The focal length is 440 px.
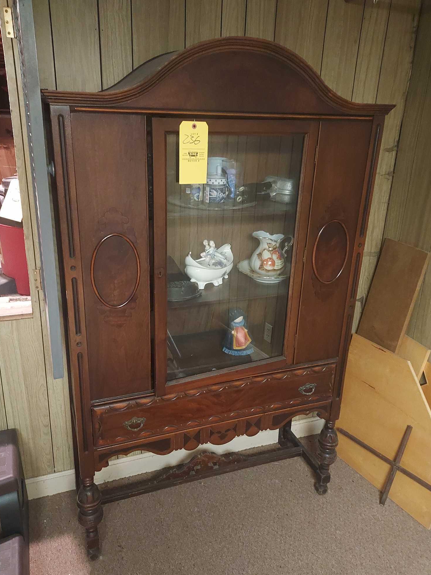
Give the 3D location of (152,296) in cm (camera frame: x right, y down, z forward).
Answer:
(-18, 3, 128)

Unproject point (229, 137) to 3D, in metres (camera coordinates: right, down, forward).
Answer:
(0.04, -0.43, 1.26)

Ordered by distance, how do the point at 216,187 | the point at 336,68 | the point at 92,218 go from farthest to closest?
1. the point at 336,68
2. the point at 216,187
3. the point at 92,218

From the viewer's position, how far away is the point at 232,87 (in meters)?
1.16

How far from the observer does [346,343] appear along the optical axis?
1.63 m

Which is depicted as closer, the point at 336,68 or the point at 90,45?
the point at 90,45

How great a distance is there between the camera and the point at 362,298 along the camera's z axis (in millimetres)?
2038

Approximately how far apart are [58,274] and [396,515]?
5.13 ft

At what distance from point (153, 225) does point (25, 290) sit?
61cm

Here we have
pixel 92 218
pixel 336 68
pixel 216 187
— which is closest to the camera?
pixel 92 218

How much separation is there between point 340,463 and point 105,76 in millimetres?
1823

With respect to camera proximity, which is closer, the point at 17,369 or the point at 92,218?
the point at 92,218

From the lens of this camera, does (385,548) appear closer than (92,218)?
No

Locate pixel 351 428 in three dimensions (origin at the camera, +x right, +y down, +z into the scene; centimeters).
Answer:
(61, 63, 199)

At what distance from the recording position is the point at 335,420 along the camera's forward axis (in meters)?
1.75

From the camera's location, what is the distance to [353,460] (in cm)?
198

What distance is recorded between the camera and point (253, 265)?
1.51 meters

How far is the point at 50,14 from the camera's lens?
4.10 feet

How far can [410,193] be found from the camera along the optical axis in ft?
5.96

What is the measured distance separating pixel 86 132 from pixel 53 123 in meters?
0.08

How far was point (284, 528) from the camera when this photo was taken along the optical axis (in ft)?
5.46

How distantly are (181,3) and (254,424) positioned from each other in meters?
1.40

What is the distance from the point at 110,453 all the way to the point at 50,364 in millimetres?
402
